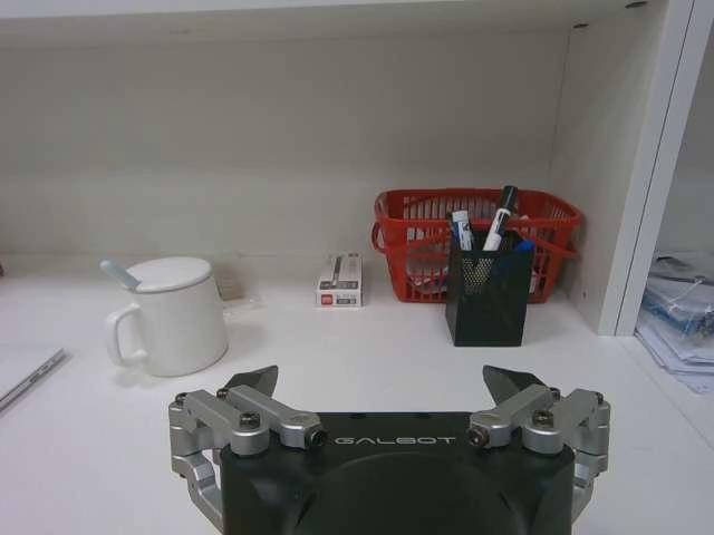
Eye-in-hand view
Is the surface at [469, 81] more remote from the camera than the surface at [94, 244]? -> No.
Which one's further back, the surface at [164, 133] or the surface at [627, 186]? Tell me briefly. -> the surface at [164, 133]
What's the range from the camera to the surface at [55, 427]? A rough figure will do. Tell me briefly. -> The camera is 37 cm from the surface at [55, 427].
